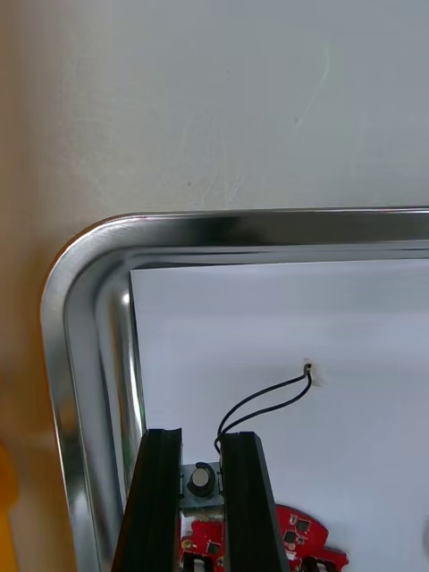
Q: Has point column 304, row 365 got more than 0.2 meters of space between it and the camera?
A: no
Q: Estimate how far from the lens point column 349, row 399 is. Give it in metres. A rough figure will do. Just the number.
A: 0.16
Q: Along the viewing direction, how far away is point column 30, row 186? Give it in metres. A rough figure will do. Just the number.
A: 0.14
